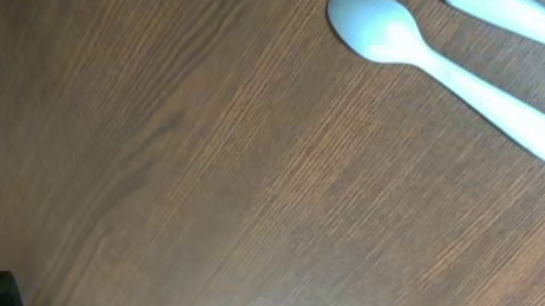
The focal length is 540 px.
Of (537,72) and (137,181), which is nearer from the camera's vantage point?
(537,72)

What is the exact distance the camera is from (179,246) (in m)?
0.364

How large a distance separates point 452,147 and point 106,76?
0.675 feet

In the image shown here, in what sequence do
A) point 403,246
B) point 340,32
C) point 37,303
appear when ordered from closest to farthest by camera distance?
point 340,32 < point 403,246 < point 37,303

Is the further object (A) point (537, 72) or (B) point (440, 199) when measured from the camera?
(B) point (440, 199)

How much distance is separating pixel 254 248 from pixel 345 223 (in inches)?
2.41

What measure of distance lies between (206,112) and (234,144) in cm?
2.6

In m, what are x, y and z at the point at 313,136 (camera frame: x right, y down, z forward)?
(0.024, -0.010, 0.318)

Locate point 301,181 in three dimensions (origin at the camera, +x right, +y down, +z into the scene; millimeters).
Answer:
(18, 17, 332)

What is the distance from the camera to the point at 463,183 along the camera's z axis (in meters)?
0.319

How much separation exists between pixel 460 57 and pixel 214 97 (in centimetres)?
14.0

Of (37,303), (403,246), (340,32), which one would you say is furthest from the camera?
(37,303)

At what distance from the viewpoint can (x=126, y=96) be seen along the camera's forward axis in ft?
1.060

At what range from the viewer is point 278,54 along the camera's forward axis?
30.0cm

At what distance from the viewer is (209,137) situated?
327mm

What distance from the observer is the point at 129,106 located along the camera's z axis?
32.5 cm

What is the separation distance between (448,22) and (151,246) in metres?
0.233

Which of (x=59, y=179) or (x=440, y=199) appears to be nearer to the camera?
(x=440, y=199)

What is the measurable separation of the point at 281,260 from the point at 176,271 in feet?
0.238

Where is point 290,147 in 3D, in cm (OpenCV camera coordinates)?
(1.1, -0.3, 32.3)

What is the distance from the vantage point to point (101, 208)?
1.179 ft

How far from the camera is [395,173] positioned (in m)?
0.322

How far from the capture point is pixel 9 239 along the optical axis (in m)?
0.380
